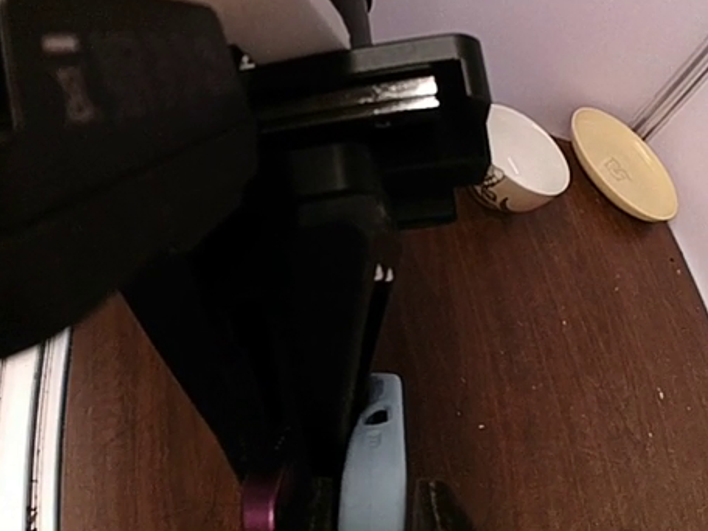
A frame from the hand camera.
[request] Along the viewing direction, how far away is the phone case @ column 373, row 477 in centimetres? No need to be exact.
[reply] 9 centimetres
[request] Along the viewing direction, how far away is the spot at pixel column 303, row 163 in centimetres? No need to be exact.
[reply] 9 centimetres
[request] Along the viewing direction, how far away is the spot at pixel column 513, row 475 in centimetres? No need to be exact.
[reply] 36 centimetres
